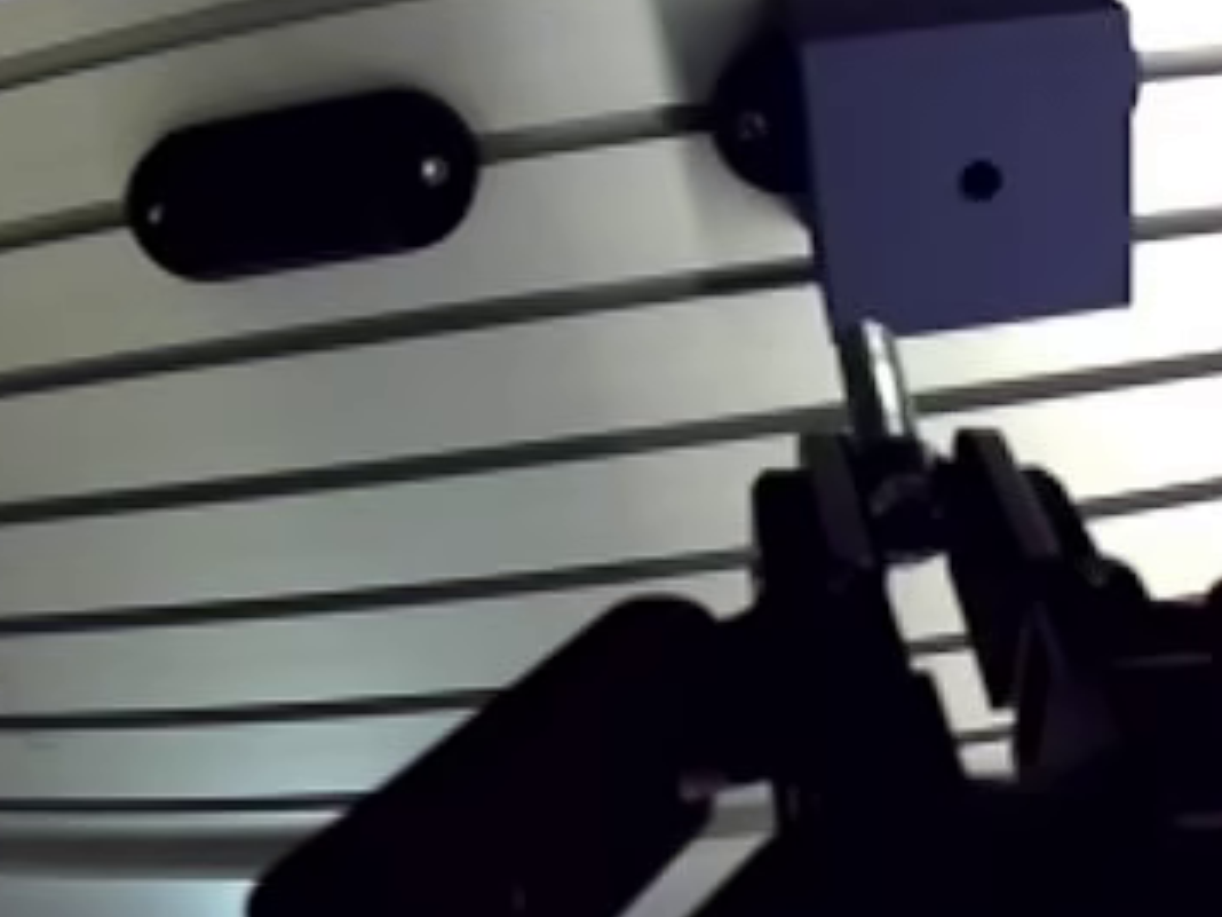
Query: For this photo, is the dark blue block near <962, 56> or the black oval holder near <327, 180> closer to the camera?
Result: the dark blue block
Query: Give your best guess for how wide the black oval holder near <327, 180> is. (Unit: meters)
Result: 0.044 m
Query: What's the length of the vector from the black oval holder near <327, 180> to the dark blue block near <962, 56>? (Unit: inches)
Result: 6.8 in
